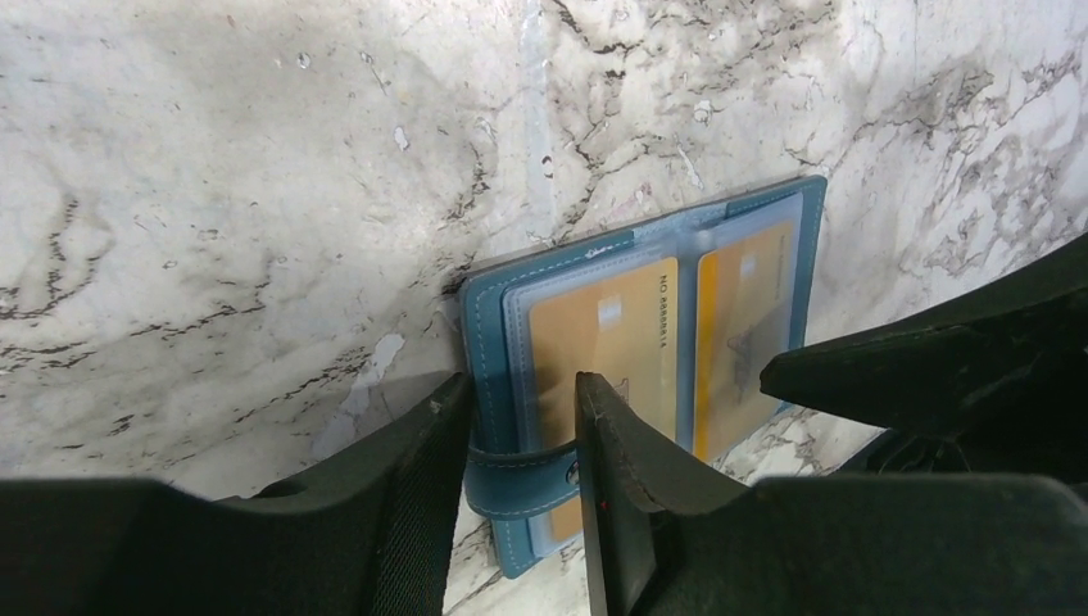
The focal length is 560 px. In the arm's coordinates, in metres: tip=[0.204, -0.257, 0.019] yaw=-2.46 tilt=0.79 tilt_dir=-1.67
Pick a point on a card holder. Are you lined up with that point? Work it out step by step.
Card holder: at (522, 467)
Where the gripper would land if lowered vertically: (521, 383)
Gap right in the image ≈ -0.006 m
Gap up in the image ≈ -0.018 m
Image right, in the arm's axes = (cos(yaw), sin(yaw)) = (cos(-2.46), sin(-2.46)) = (-0.777, -0.630)
Image up, in the arm's axes = (-sin(yaw), cos(yaw)) = (0.630, -0.777)
Move = gap right * image right + gap up * image up = -0.006 * (-0.777, -0.630) + (-0.018) * (0.630, -0.777) = (-0.007, 0.018) m
New position = tip + move = (0.204, -0.257) + (-0.007, 0.018) = (0.197, -0.239) m
Length of the move = sqrt((-0.007)^2 + 0.018^2) = 0.019 m
Lined up (within 0.02 m)? 0.019 < 0.02, so yes
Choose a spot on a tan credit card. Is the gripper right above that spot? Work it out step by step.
Tan credit card: at (602, 327)
Where the gripper would land if lowered vertically: (521, 383)
Gap right in the image ≈ 0.027 m
Gap up in the image ≈ 0.010 m
Image right, in the arm's axes = (cos(yaw), sin(yaw)) = (cos(-2.46), sin(-2.46)) = (-0.777, -0.630)
Image up, in the arm's axes = (-sin(yaw), cos(yaw)) = (0.630, -0.777)
Move = gap right * image right + gap up * image up = 0.027 * (-0.777, -0.630) + 0.010 * (0.630, -0.777) = (-0.015, -0.025) m
New position = tip + move = (0.204, -0.257) + (-0.015, -0.025) = (0.189, -0.282) m
Length of the move = sqrt((-0.015)^2 + (-0.025)^2) = 0.029 m
Lined up (within 0.02 m)? 0.029 >= 0.02, so no
